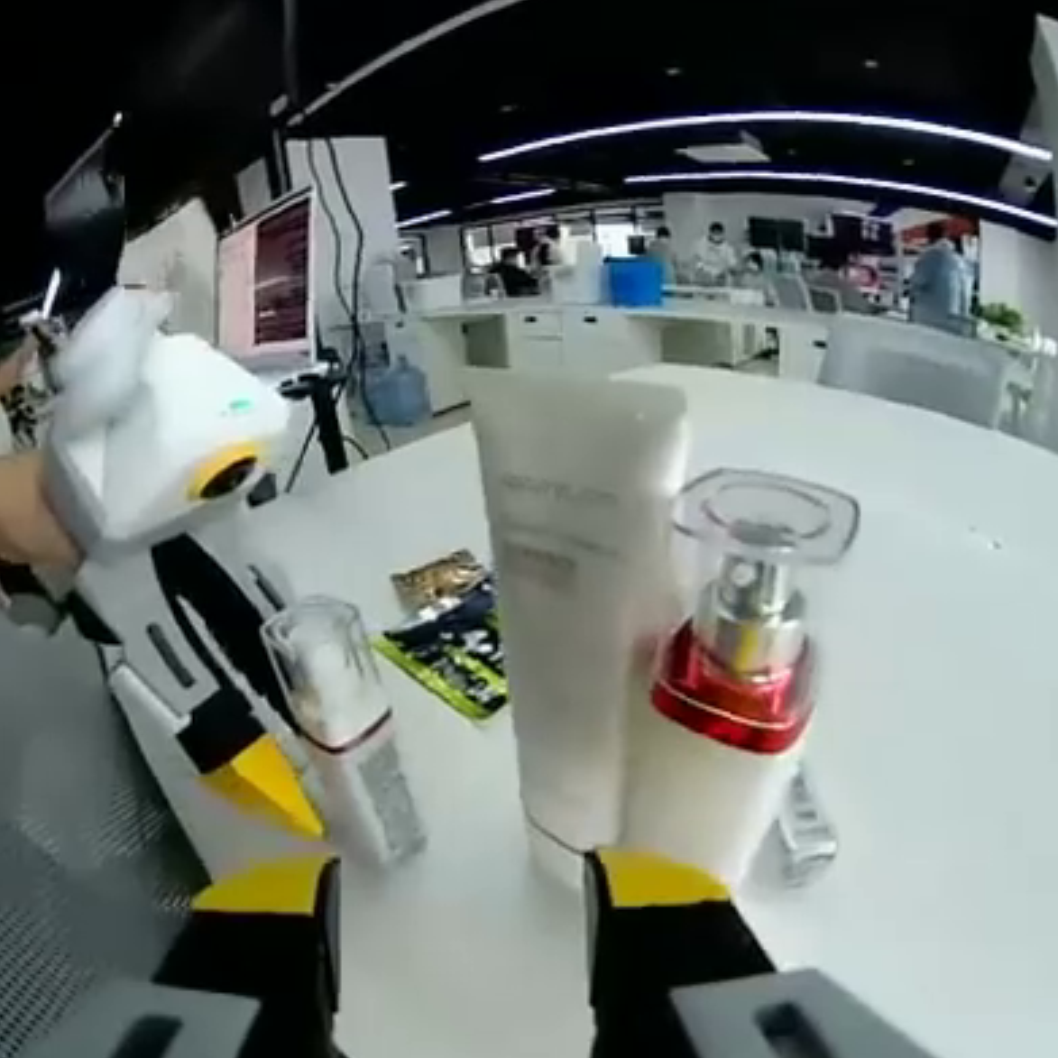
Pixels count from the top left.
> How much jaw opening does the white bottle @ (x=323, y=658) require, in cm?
3.0 centimetres
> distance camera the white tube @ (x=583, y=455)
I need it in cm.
12.1 centimetres
